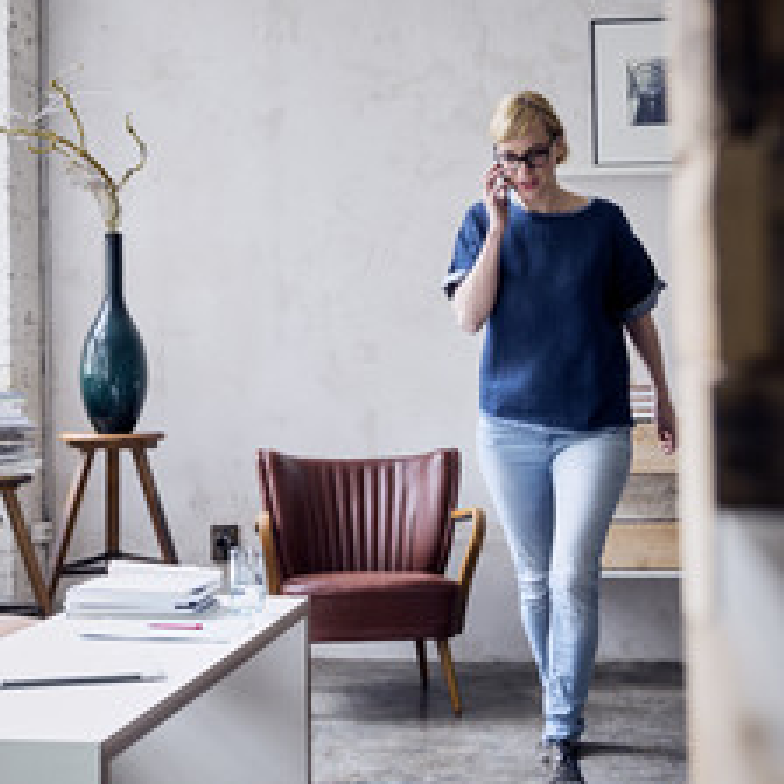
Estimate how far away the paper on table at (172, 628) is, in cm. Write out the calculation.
Edge pixels: (75, 633), (247, 630)
True size ≈ 33.0 cm
Apparent size = √((247 - 75)² + (633 - 630)²) = 172 px
Focal length ≈ 1530 px
Distance = focal length × true size / apparent size = 1530 × 33.0 / 172 = 293.5 cm
